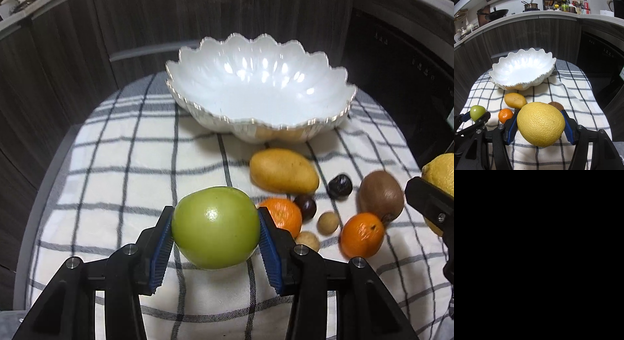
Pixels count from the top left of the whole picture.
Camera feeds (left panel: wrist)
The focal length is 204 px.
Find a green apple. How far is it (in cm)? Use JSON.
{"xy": [215, 228], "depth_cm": 8.6}
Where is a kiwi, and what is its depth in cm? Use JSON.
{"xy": [382, 196], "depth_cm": 15.3}
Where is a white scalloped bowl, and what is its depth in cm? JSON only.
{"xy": [261, 91], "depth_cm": 32.9}
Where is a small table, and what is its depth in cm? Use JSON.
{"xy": [125, 167], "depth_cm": 23.9}
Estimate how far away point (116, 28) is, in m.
0.594
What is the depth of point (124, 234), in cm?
18.2
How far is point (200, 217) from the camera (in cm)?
8.9
